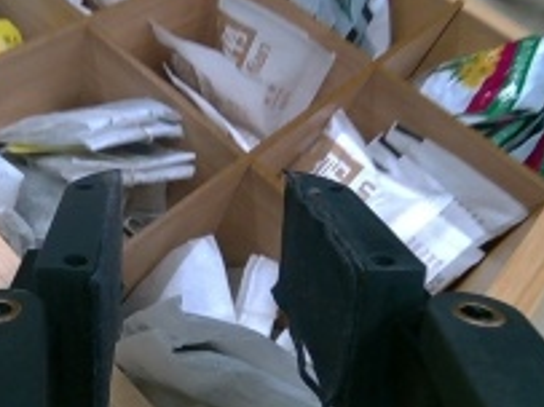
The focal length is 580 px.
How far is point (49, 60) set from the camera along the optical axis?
17.3 centimetres

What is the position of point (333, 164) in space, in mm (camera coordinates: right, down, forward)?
(19, -13, 200)

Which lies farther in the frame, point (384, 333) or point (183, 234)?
point (183, 234)

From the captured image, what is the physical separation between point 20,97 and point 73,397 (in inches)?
4.99

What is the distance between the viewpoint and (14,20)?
0.653 ft

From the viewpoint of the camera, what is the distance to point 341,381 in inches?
3.34

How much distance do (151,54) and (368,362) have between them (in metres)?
0.162

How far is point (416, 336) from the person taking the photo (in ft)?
0.264

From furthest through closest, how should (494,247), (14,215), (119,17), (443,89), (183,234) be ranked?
1. (443,89)
2. (494,247)
3. (119,17)
4. (183,234)
5. (14,215)

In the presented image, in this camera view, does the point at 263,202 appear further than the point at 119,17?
No

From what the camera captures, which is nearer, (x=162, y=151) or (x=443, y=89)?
(x=162, y=151)

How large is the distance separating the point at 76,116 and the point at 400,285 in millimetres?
97

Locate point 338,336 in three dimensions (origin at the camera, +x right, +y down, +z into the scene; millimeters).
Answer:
(9, 19, 85)

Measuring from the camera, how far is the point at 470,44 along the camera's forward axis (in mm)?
260

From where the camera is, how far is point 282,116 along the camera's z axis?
233 mm

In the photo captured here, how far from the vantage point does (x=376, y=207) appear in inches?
7.90

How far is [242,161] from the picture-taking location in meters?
0.163

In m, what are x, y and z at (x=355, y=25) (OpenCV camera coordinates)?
(0.028, -0.063, 0.214)

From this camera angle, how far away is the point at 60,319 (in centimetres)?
7.2

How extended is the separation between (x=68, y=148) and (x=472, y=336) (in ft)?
0.391

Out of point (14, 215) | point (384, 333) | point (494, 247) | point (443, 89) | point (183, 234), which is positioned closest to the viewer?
point (384, 333)

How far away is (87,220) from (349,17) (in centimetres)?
15.9
